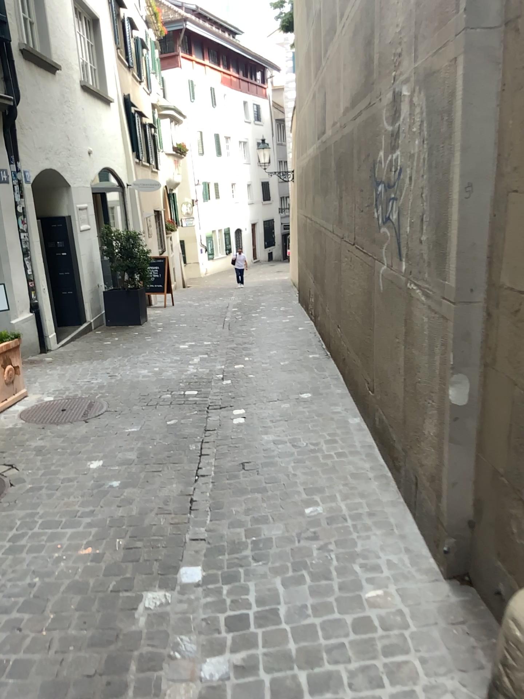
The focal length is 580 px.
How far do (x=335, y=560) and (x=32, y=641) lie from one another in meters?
1.24

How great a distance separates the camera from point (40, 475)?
3.61 metres

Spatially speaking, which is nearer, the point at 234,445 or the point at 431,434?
the point at 431,434

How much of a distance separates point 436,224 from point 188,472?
7.06ft

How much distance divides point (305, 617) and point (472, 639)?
59cm

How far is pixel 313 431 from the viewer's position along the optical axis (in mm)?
4051

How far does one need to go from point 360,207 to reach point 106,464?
2.38 m

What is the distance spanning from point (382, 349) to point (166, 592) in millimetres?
1755

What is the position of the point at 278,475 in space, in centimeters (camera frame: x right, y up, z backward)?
(10, -79, -343)

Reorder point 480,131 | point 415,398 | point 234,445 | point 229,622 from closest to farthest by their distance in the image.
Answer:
point 480,131 → point 229,622 → point 415,398 → point 234,445

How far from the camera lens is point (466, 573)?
7.21ft

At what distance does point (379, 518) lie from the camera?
9.27 ft

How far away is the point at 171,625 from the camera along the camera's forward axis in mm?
2215

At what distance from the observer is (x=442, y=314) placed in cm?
223

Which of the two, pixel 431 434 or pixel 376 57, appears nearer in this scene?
pixel 431 434

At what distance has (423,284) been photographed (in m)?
2.41

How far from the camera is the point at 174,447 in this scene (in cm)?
395

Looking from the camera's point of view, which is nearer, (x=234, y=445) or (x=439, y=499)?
(x=439, y=499)

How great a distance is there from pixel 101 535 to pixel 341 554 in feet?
3.91

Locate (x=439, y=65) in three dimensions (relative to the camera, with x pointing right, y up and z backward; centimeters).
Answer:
(64, 99, -207)

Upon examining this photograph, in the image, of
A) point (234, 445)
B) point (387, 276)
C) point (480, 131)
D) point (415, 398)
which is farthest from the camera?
point (234, 445)

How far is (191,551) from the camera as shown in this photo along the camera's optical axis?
271 cm

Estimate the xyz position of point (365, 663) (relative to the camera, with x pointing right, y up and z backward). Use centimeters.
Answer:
(35, -108, -194)
